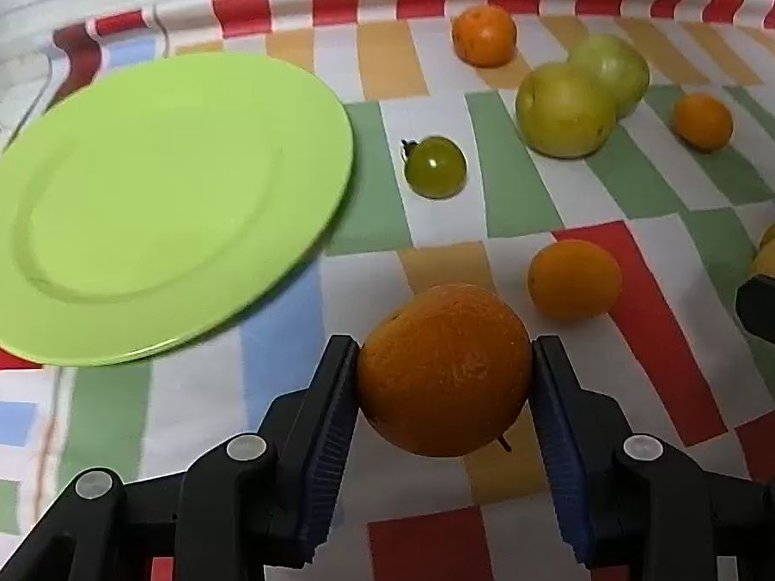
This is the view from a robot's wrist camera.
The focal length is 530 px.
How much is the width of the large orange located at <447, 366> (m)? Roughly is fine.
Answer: 0.04 metres.
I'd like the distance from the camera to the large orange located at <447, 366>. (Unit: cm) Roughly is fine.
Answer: 10 centimetres.
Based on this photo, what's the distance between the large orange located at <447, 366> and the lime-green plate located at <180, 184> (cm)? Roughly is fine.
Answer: 20 centimetres.
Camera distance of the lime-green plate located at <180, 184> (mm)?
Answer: 241 millimetres.
